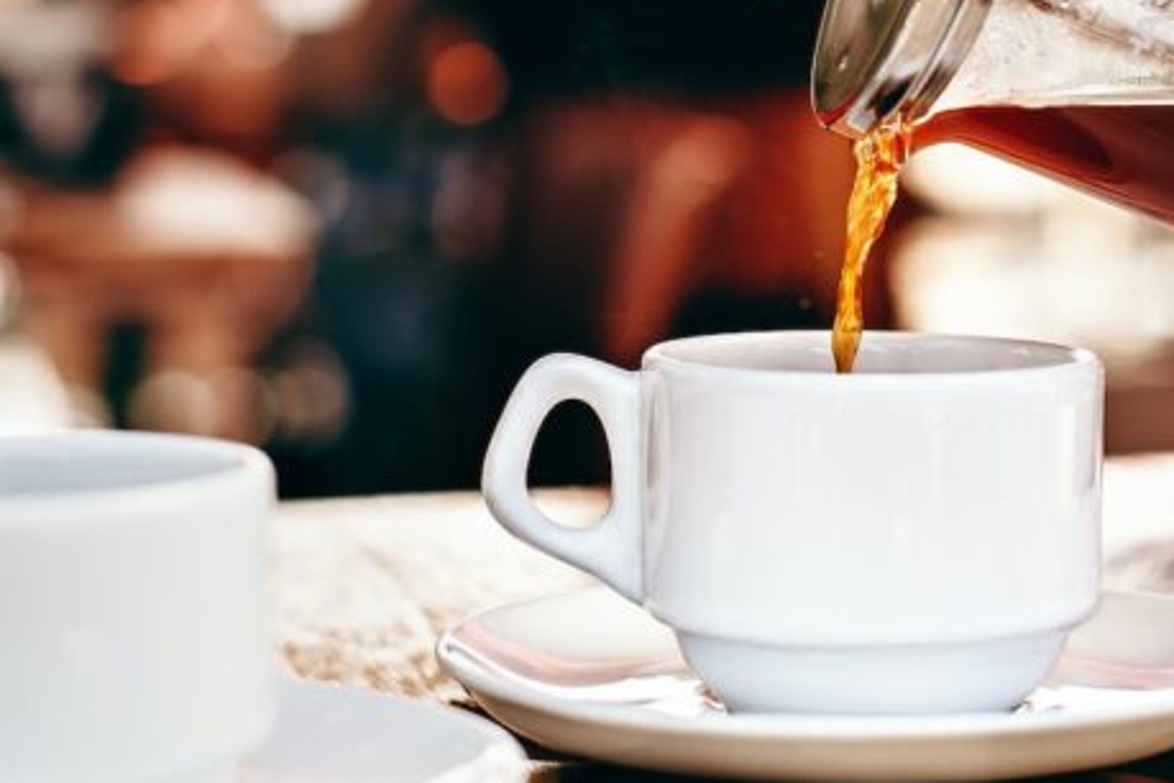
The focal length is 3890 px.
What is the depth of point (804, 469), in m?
0.671
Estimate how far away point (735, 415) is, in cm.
67.6
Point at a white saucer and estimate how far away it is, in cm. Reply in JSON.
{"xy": [689, 733], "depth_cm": 65.9}
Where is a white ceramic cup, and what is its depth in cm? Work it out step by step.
Location: (837, 510)
Endpoints: (487, 466), (1095, 546)
Apparent span = √((1095 - 487)² + (546 - 466)²) = 613 px
Real span ≈ 10.7 cm
Distance = focal length · real span / apparent span = 3890 · 10.7 / 613 = 67.9 cm
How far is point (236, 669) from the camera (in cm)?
60.5
